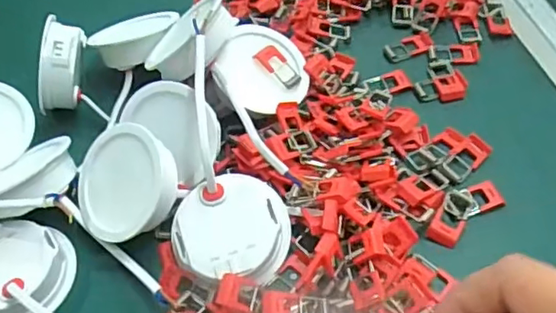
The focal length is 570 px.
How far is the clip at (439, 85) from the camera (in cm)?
42.5
